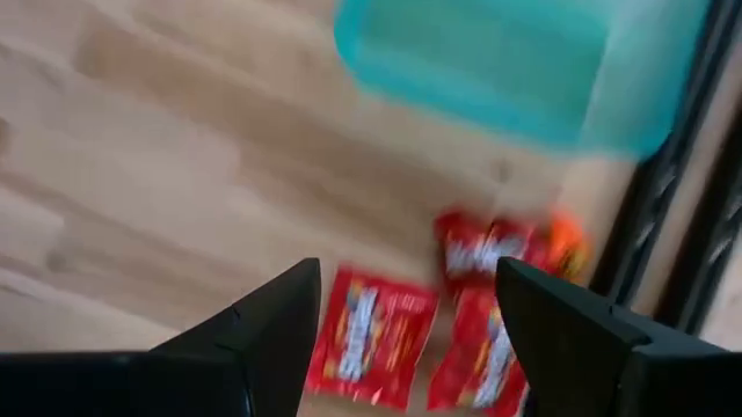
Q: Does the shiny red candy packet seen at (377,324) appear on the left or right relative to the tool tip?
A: Left.
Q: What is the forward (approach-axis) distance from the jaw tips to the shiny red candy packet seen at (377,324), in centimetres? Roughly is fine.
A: 11 cm.
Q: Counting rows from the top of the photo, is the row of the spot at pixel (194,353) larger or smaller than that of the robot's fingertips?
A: Larger.
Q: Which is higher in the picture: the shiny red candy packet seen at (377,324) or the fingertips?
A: The fingertips.
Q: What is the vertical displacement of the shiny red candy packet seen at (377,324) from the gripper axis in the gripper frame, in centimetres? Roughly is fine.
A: 10 cm down.
